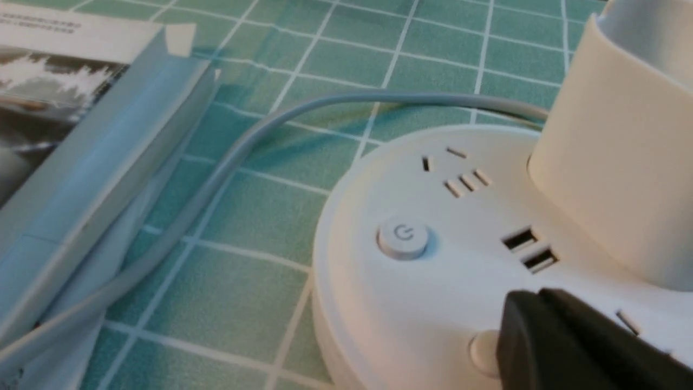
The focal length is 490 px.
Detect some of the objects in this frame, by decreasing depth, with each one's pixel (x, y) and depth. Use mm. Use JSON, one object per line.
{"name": "book", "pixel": [92, 107], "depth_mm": 170}
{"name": "white round power strip", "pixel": [419, 248], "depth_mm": 145}
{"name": "gray cable", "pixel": [12, 358], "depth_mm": 125}

